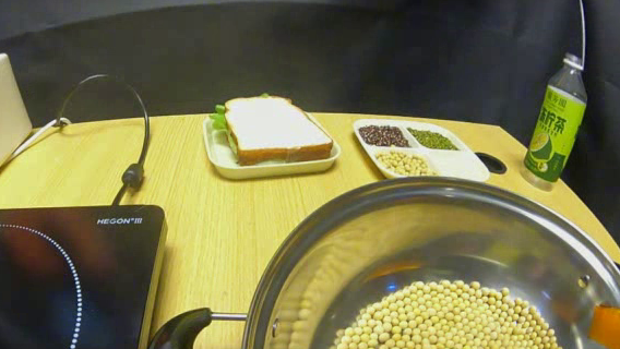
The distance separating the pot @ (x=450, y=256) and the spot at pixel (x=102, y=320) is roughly 24.1 cm.
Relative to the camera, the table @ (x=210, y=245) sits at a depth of 25.8 cm.
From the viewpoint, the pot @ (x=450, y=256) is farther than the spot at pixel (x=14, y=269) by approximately 9.8 cm.
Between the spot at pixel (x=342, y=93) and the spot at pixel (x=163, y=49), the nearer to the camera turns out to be the spot at pixel (x=163, y=49).
